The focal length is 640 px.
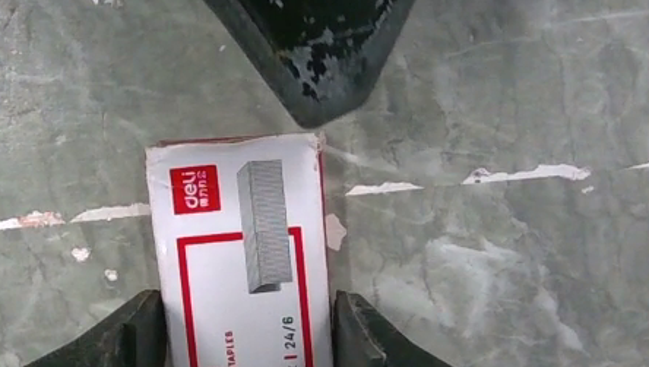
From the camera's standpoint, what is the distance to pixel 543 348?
16.1cm

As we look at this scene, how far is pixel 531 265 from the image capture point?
0.159 m

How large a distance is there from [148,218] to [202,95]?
3.2 cm

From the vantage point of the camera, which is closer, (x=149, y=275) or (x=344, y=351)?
(x=344, y=351)

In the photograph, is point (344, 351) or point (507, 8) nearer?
point (344, 351)

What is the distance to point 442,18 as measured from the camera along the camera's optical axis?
15.4cm

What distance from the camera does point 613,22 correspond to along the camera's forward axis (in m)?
0.158

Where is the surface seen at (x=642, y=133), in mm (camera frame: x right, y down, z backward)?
(76, -12, -161)

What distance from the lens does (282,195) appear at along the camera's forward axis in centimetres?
13.7

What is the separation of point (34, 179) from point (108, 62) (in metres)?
0.033

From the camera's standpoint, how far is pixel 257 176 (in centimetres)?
13.6

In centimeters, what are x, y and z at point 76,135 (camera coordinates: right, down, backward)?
(-5.8, -1.1, -14.6)

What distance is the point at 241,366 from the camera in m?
0.140

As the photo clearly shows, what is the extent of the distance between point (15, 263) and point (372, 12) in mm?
105

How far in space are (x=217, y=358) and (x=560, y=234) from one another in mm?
88

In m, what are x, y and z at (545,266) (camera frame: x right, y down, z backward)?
(0.054, 0.021, -0.160)

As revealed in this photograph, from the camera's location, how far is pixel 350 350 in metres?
0.118

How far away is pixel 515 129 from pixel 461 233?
0.091ft

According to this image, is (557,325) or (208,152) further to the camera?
(557,325)

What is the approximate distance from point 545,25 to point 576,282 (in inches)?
2.47

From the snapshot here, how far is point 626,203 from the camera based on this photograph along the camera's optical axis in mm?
161
